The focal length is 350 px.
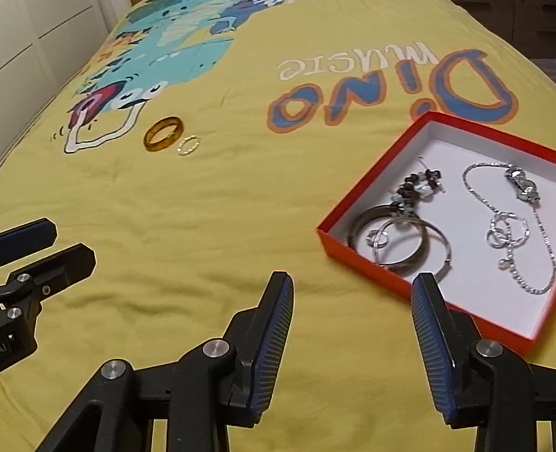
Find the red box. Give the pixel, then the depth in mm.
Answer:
[458,219], 304 mm

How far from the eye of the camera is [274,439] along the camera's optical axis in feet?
0.745

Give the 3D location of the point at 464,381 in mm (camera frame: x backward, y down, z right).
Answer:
(-65, 36, 39)

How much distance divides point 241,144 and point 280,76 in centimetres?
18.9

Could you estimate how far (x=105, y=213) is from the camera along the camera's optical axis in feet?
1.555

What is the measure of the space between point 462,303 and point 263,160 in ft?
0.943

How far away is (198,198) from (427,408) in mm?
335

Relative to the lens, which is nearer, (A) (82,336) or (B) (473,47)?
(A) (82,336)

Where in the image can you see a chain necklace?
[521,230]

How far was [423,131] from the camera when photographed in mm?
372

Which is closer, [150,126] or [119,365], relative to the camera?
[119,365]

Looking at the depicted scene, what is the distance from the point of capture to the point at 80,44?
1.600 m

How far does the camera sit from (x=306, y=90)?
52.1 cm

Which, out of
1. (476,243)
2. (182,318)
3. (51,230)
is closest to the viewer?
(51,230)

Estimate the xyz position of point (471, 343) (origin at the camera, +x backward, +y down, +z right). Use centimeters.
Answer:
(-7.3, 3.0, 4.5)

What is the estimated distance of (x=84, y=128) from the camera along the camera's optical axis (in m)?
0.715

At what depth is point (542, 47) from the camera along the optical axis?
1.244 meters

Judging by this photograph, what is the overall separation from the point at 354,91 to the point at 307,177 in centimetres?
17.9

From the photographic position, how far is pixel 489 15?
121.9 centimetres
